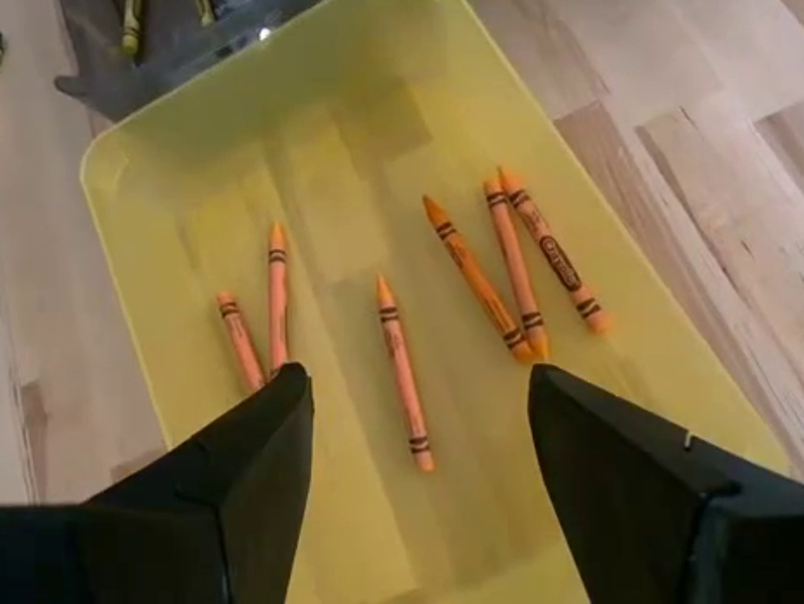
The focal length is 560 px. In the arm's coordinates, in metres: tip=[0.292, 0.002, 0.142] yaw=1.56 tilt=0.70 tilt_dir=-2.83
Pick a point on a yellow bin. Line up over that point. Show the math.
Yellow bin: at (142, 137)
Going straight down, the gripper lands at: (490, 431)
Gap right in the picture ≈ -0.161 m
Gap up in the picture ≈ 0.143 m
Picture right, in the arm's axes = (cos(yaw), sin(yaw)) = (cos(1.56), sin(1.56)) = (0.011, 1.000)
Picture up, in the arm's axes = (-sin(yaw), cos(yaw)) = (-1.000, 0.011)
Move = gap right · picture right + gap up · picture up = -0.161 · (0.011, 1.000) + 0.143 · (-1.000, 0.011) = (-0.145, -0.159) m
Target = tip + move = (0.292, 0.002) + (-0.145, -0.159) = (0.147, -0.157) m
Length of the move = √((-0.145)² + (-0.159)²) = 0.215 m
Lined up to begin with (within 0.02 m)? 0.215 ≥ 0.02, so no
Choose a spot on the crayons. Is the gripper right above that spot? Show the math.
Crayons: at (402, 355)
Going straight down, the gripper lands at: (490, 431)
Gap right in the picture ≈ -0.038 m
Gap up in the picture ≈ 0.035 m
Picture right, in the arm's axes = (cos(yaw), sin(yaw)) = (cos(1.56), sin(1.56)) = (0.011, 1.000)
Picture up, in the arm's axes = (-sin(yaw), cos(yaw)) = (-1.000, 0.011)
Move = gap right · picture right + gap up · picture up = -0.038 · (0.011, 1.000) + 0.035 · (-1.000, 0.011) = (-0.035, -0.038) m
Target = tip + move = (0.292, 0.002) + (-0.035, -0.038) = (0.257, -0.036) m
Length of the move = √((-0.035)² + (-0.038)²) = 0.052 m
Lined up (within 0.02 m)? 0.052 ≥ 0.02, so no
